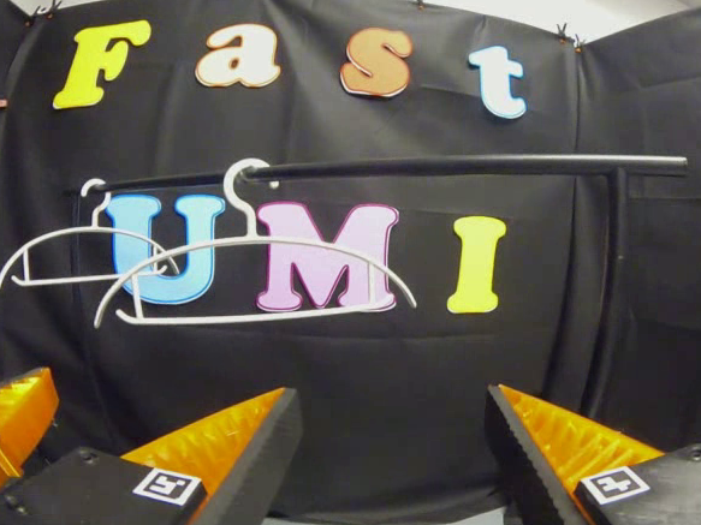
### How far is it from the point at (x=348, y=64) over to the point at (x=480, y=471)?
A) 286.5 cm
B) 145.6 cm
B

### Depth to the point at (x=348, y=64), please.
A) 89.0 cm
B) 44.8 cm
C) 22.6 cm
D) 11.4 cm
A

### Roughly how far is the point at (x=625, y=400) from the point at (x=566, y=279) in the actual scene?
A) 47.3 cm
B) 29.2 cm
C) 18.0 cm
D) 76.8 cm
A

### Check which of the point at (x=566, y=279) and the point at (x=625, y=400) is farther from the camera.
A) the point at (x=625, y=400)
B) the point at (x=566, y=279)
B

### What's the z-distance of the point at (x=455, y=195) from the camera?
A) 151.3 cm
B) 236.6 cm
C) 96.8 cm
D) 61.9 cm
C

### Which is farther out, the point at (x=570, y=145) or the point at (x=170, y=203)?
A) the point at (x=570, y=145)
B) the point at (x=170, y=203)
A

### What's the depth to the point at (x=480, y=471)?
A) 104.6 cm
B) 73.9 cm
A

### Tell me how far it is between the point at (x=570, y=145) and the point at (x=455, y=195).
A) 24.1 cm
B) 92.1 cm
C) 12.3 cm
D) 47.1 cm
D

